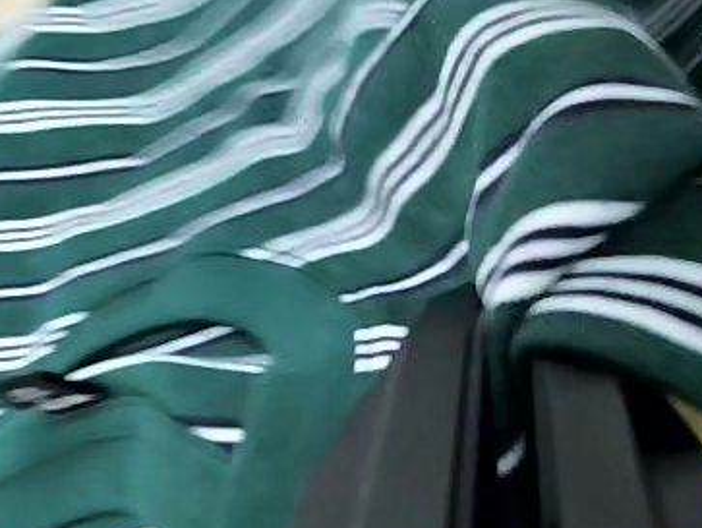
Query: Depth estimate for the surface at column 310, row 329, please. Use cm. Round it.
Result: Estimated at 14 cm.
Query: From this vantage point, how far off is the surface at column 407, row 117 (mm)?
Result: Estimated at 138 mm.
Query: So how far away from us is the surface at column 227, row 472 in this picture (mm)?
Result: The surface at column 227, row 472 sits about 129 mm away.
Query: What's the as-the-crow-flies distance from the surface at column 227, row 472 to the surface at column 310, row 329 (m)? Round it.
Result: They're about 0.03 m apart.
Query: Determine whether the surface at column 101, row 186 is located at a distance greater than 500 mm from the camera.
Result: no
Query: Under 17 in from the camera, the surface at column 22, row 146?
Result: yes
